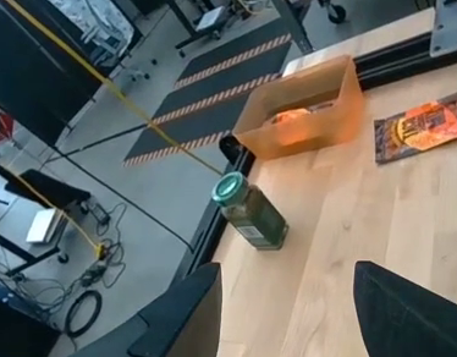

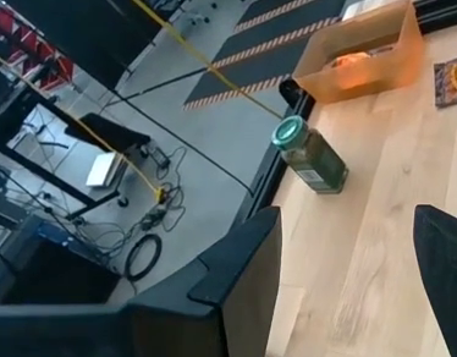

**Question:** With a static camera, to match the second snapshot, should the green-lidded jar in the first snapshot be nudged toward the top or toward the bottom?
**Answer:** Toward the top.

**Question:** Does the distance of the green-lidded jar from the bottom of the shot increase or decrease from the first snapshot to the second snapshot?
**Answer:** Increase.

